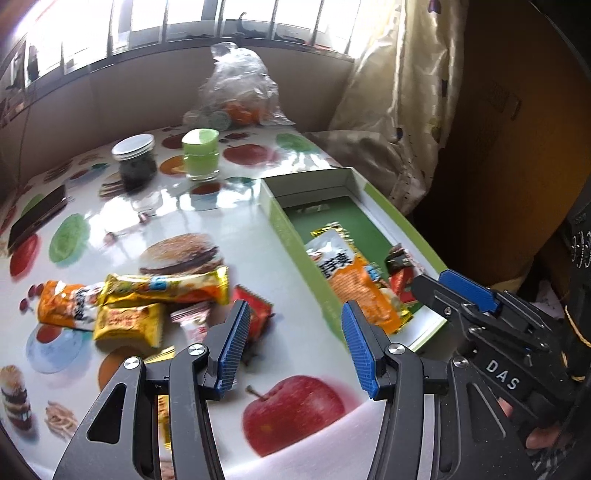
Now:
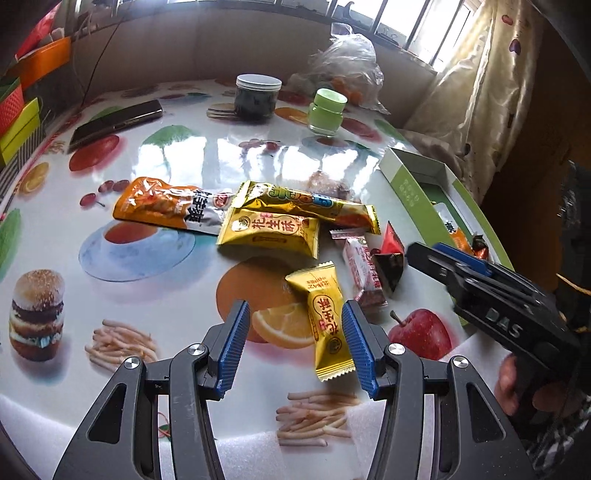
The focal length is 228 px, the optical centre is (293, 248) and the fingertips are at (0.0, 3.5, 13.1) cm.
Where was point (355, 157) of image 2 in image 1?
[237, 196]
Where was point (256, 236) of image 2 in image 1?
[110, 332]
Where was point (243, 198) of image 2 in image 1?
[105, 294]
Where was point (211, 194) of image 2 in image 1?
[88, 291]
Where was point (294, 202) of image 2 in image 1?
[136, 292]
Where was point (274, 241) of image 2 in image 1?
[124, 334]
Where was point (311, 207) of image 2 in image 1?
[151, 293]
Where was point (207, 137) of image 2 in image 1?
[95, 222]
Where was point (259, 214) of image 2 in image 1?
[110, 312]
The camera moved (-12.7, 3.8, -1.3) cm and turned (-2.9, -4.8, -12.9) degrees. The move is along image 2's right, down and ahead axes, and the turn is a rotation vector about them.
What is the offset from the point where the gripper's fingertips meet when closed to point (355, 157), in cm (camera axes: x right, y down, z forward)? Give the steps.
Match in image 1: (237, 196)
Lens distortion: too large to triangulate
Estimated depth: about 30.2 cm
Right of the camera: about 9.0 cm
Down from the camera: about -13.2 cm
From the fingertips = (right, down, depth) - fingertips = (9.0, -13.2, 30.2) - (0.0, 3.5, 13.1) = (9.0, -16.7, 17.1) cm
Between the fingers? no
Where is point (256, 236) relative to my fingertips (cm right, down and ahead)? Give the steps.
Match in image 1: (110, 332)
Lens distortion: too large to triangulate
Estimated depth: about 16.4 cm
Right of the camera = (x - centre x) * depth / focal length = (256 - 293) * 16.4 / 228 = -2.7 cm
Down from the camera = (y - centre y) * depth / focal length = (236 - 248) * 16.4 / 228 = -0.9 cm
From the fingertips = (right, down, depth) - fingertips = (-2.7, -0.9, 16.4) - (0.0, 3.5, 13.1) = (-2.7, -4.4, 3.3) cm
Between the fingers? no
